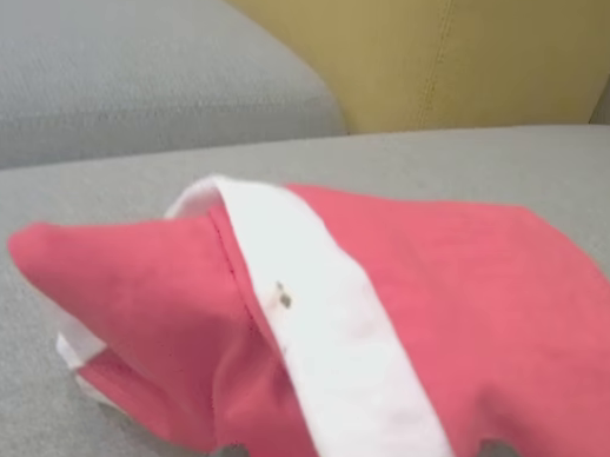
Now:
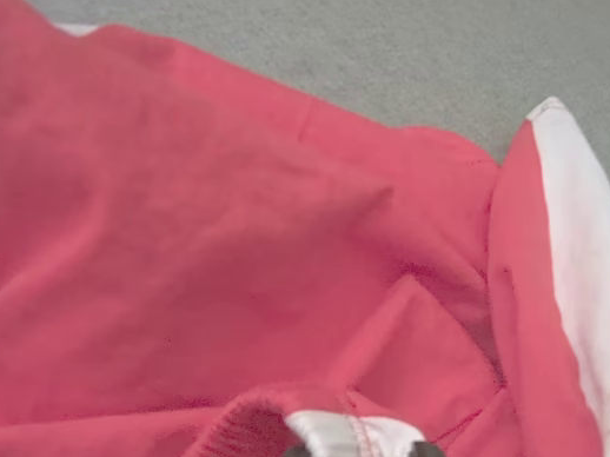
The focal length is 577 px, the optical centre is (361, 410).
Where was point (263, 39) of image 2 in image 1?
hidden
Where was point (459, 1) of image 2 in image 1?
[596, 202]
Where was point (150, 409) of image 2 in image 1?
out of view
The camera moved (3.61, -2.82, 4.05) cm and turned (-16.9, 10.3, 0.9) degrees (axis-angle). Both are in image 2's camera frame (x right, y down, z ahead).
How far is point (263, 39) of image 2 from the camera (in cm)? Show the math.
Same point in image 1: hidden, so can't triangulate
Depth ≈ 24.2 cm
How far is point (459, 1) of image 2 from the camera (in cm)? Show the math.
Same point in image 1: (596, 202)
Lens distortion: too large to triangulate
Depth ≈ 32.4 cm
